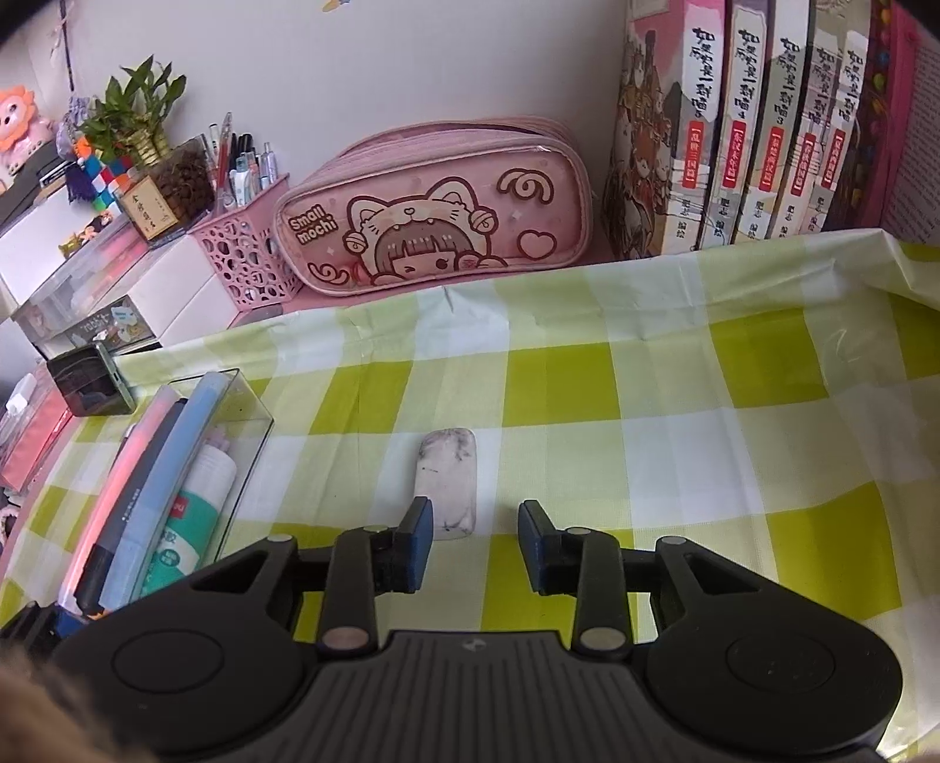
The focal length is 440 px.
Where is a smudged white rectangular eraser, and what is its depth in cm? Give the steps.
Position in the image: (448, 476)
Edges: (414, 483), (477, 484)
Apparent size = √((477 - 414)² + (484 - 483)²) = 63 px
Actual size ≈ 2.7 cm
Depth = focal length · actual size / apparent size = 440 · 2.7 / 63 = 18.9 cm
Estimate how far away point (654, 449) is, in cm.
17.4
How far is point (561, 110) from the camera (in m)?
0.26
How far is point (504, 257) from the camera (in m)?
0.28
